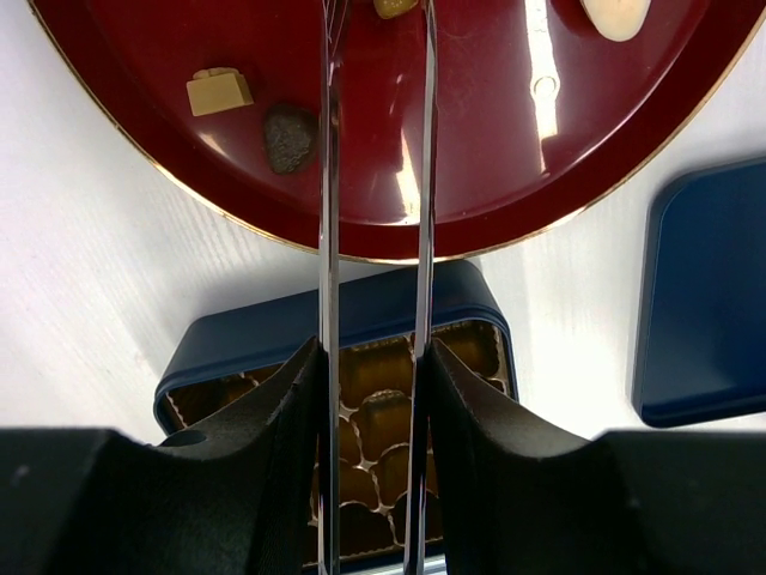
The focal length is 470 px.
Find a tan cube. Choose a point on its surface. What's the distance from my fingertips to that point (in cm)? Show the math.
Where the fingertips would meet: pixel (373, 347), depth ≈ 14.9 cm
Tan cube: pixel (217, 92), depth ≈ 19.7 cm
Forward = object depth - fingertip depth = 19.7 - 14.9 = 4.8 cm
Right of the fingertips ≈ -6.7 cm
Down from the fingertips ≈ -10.1 cm
Total distance = √(forward² + right² + down²) = √(4.8² + (-6.7)² + (-10.1)²) = 13.0 cm
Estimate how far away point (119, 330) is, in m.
0.28
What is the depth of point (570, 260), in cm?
27.2
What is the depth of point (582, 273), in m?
0.28
